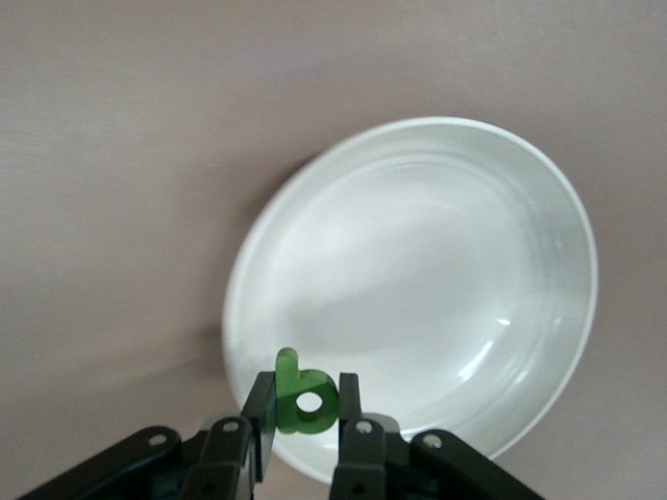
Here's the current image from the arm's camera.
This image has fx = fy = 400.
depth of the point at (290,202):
17.9 cm
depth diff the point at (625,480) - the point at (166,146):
11.5 cm
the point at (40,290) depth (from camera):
18.4 cm
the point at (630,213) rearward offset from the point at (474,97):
3.7 cm
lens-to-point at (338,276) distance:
20.8 cm
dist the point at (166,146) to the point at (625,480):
38.1 cm
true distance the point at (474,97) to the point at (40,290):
23.1 cm
